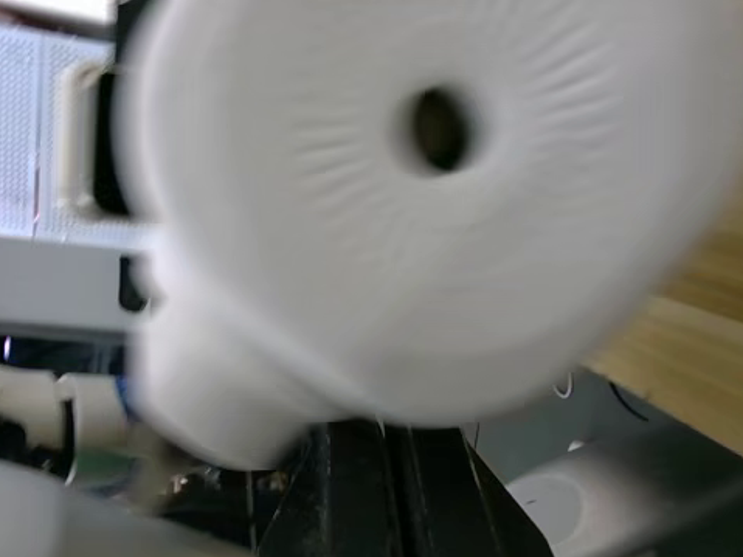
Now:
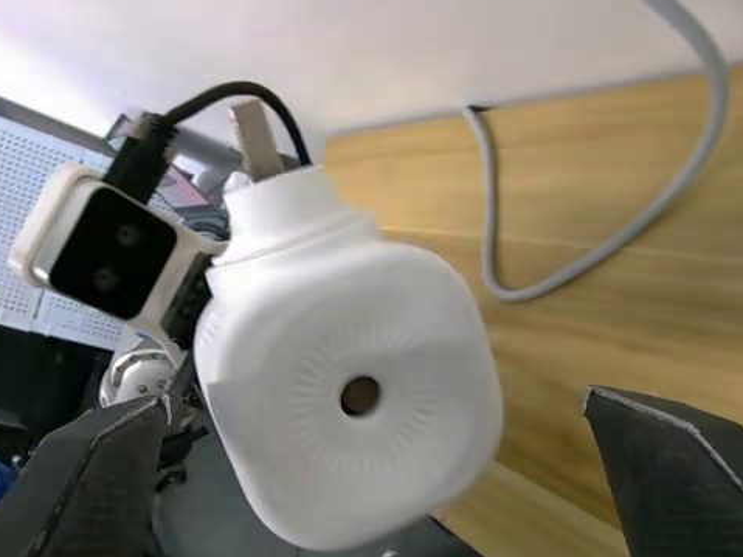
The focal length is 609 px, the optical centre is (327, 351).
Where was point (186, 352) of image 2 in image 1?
hidden
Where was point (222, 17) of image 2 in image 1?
out of view
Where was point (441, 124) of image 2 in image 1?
out of view
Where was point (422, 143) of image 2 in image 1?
out of view
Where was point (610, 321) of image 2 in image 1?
out of view
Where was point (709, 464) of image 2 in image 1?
on the gripper
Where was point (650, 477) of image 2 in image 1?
on the gripper
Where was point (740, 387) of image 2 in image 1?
out of view
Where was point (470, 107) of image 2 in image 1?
out of view
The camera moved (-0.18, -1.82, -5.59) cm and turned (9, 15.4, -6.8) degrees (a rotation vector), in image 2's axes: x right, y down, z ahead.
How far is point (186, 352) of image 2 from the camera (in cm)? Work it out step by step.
Same point in image 1: hidden, so can't triangulate
Depth ~ 23.3 cm
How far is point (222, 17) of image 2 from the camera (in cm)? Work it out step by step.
Same point in image 1: out of view, so can't triangulate
Depth ~ 51.8 cm
